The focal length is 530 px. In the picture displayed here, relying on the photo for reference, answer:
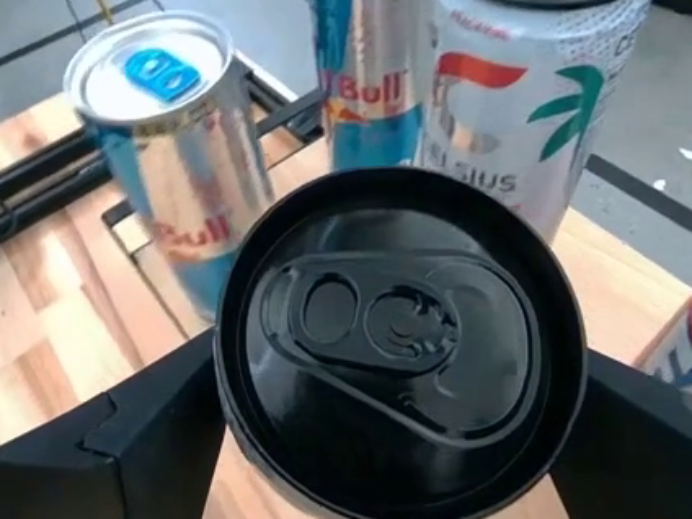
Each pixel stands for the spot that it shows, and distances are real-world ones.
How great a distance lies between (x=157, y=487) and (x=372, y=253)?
0.155 feet

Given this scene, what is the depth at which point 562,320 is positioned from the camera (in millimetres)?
85

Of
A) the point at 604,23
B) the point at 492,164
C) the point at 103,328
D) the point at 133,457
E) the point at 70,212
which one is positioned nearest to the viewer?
the point at 133,457

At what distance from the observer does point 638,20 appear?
0.132 metres

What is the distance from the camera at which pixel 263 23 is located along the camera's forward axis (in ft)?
7.134

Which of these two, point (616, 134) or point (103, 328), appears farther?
point (616, 134)

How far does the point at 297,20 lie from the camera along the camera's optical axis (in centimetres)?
217.3

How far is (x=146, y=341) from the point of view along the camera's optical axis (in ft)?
1.377

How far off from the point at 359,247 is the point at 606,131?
1.842 metres

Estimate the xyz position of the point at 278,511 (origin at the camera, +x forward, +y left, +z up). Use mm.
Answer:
(341, 44, -164)

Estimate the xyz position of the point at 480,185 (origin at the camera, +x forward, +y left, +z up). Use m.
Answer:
(0.170, -0.043, 0.024)

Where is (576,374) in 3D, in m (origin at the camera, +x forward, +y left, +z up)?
(0.083, -0.036, -0.018)

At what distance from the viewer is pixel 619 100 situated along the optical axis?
176.8 cm

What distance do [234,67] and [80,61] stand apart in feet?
0.165

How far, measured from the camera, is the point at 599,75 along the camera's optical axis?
138 mm

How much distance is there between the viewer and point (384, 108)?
0.234 metres

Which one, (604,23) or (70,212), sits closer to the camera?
(604,23)

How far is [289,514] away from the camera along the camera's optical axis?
1.116ft

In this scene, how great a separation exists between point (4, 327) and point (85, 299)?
0.232 feet

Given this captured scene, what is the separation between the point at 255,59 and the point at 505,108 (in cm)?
206.8

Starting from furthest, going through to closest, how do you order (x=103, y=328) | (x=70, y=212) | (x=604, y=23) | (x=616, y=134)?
(x=616, y=134) → (x=70, y=212) → (x=103, y=328) → (x=604, y=23)

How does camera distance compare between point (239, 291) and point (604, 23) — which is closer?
point (239, 291)
